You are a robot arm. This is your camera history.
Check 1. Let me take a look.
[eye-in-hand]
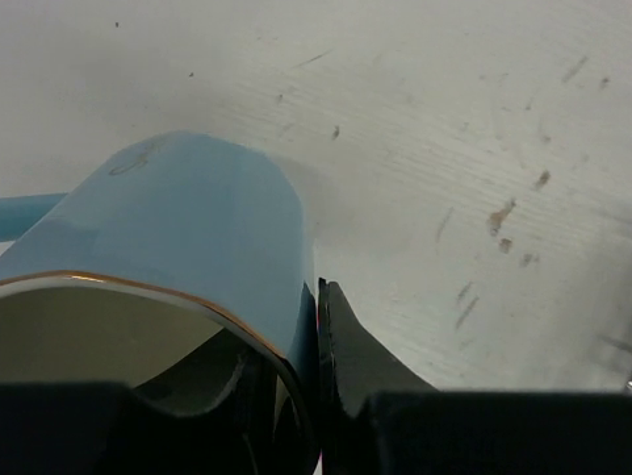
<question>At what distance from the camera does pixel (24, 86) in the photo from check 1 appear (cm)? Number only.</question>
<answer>25.9</answer>
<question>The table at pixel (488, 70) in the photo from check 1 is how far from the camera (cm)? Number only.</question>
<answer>24.7</answer>
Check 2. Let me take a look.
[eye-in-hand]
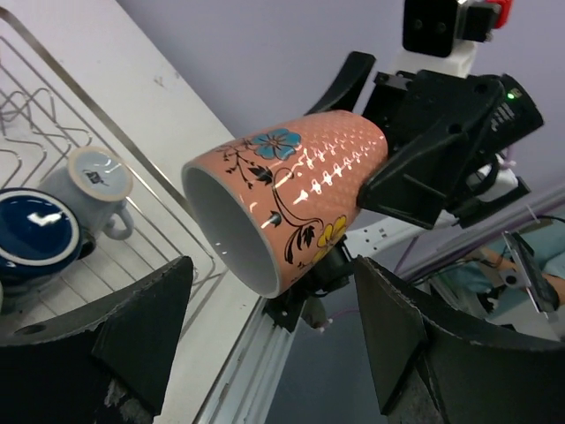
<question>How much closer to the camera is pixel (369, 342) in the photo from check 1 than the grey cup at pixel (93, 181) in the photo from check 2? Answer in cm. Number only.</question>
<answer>24.5</answer>
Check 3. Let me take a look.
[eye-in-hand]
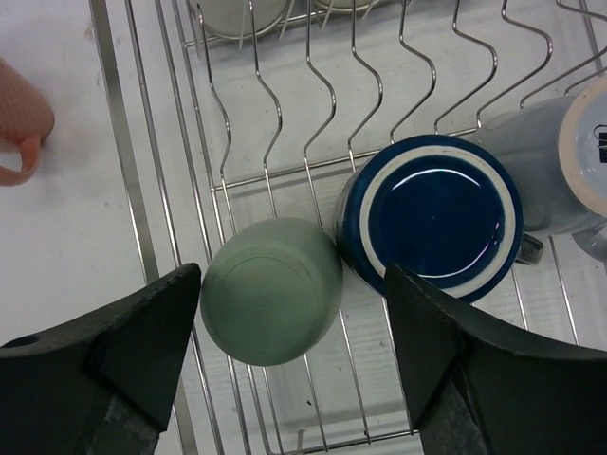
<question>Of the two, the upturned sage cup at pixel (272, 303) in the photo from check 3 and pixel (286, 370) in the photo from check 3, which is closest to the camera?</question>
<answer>upturned sage cup at pixel (272, 303) in the photo from check 3</answer>
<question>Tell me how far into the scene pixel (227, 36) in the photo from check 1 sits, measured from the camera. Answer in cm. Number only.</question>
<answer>25.0</answer>
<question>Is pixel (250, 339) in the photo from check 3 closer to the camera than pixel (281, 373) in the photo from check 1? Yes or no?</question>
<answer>no</answer>
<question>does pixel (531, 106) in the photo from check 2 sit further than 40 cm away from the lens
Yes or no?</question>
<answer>no</answer>
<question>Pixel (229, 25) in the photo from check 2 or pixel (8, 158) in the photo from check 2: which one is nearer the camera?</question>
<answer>pixel (8, 158) in the photo from check 2</answer>
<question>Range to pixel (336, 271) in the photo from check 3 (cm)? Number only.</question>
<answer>17.4</answer>
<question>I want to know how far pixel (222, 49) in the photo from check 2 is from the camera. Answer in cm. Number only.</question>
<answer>81.7</answer>
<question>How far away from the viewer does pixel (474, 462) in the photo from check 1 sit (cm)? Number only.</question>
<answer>3.1</answer>
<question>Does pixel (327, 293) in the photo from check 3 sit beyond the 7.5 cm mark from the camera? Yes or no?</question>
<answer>yes</answer>
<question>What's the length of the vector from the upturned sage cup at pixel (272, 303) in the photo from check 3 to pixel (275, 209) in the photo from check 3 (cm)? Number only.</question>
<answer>14.5</answer>
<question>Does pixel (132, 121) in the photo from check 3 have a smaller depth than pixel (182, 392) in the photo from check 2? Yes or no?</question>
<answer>yes</answer>
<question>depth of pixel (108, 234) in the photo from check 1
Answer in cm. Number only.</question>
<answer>10.2</answer>
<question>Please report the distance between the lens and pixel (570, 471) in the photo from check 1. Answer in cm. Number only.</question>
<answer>3.0</answer>
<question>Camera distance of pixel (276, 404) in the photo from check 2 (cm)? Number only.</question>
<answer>51.7</answer>
